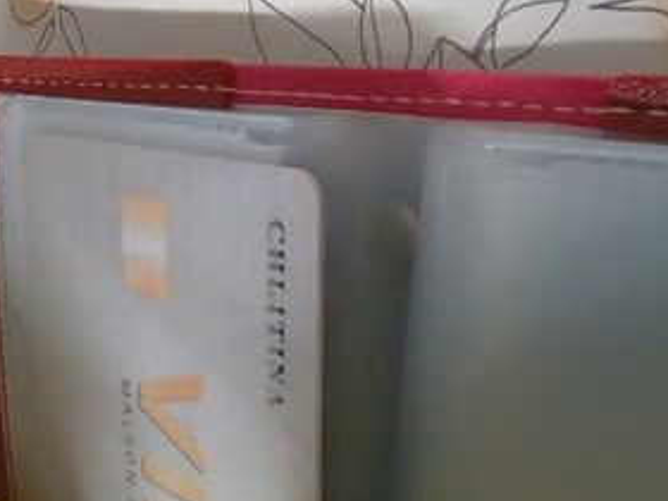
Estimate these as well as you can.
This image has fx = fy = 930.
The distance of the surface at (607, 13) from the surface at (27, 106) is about 72 millimeters.
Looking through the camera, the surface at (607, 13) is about 80 millimeters away.
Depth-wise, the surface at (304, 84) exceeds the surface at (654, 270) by 27 millimeters.
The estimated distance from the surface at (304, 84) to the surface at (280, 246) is 21 millimeters.
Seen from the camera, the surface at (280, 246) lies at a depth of 86 millimeters.
